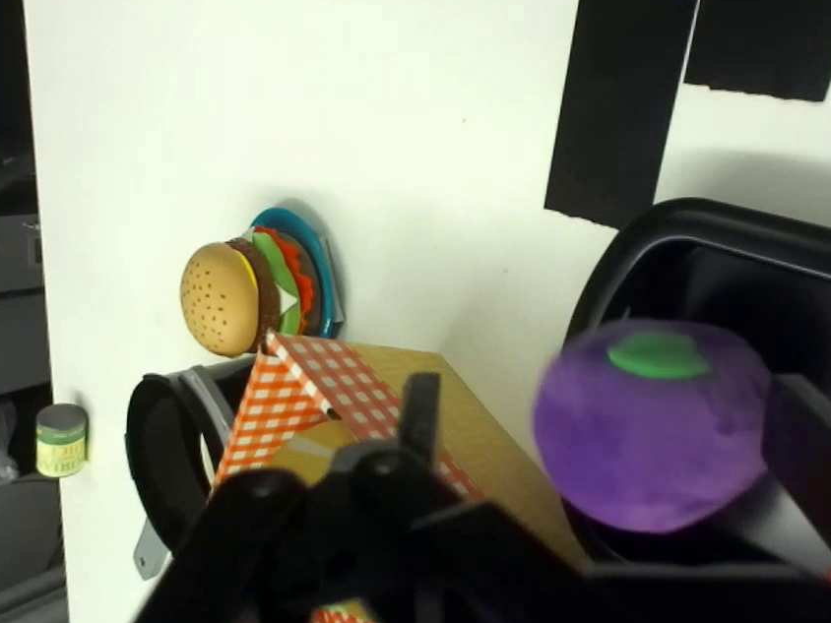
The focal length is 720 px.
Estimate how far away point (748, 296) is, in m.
0.256
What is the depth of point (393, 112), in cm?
36.3
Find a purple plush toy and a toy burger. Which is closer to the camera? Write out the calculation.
Purple plush toy: at (651, 402), depth ≈ 20.1 cm
Toy burger: at (257, 280), depth ≈ 38.7 cm
Depths: 20.1 < 38.7
Closer to the camera: purple plush toy
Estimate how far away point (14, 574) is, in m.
2.716
